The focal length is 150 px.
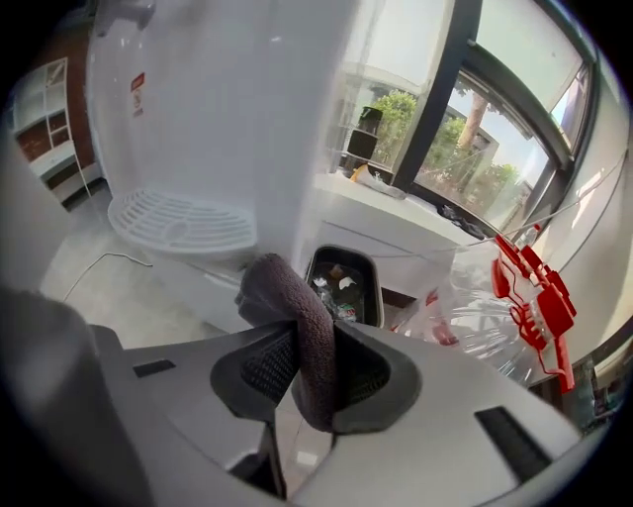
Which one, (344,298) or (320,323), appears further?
(344,298)

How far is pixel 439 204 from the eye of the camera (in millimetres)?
562

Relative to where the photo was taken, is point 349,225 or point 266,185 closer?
point 266,185

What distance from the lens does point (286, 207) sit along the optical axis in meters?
0.110

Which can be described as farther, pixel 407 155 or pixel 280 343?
pixel 407 155

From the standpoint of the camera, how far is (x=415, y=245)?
16.42 inches

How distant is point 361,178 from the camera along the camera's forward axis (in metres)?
0.517

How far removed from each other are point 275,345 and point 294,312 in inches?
0.96

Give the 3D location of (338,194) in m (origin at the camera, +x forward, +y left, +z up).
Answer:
(0.397, -0.059, 0.153)

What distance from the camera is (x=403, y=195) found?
20.30 inches

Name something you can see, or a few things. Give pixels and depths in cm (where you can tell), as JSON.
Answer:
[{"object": "black bin", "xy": [342, 283], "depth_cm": 48.1}, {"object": "round white drip tray", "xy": [177, 223]}, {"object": "dark grey cloth", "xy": [296, 307], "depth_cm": 9.4}]

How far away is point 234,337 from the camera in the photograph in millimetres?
68

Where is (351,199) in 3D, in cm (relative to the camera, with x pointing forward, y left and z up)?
(39.5, -9.4, 13.9)

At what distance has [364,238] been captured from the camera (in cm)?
45.5

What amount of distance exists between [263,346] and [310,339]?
0.032 meters

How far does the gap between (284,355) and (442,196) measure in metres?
0.812

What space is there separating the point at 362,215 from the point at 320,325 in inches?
14.81

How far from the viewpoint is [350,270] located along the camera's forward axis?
0.504 meters
